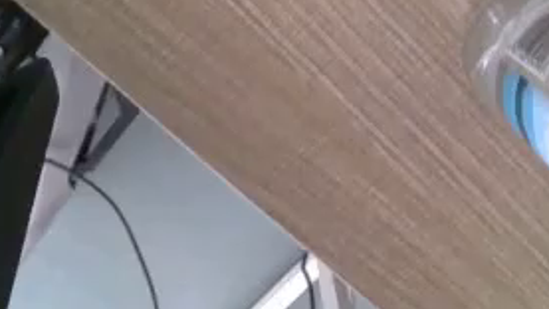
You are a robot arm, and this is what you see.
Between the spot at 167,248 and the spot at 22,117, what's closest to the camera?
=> the spot at 22,117
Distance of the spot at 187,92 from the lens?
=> 27.3cm
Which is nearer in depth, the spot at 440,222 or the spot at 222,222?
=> the spot at 440,222
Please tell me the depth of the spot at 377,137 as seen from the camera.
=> 28.8cm
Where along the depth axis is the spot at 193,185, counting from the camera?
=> 111.1cm
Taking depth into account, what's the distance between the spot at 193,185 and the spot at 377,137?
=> 84.6cm
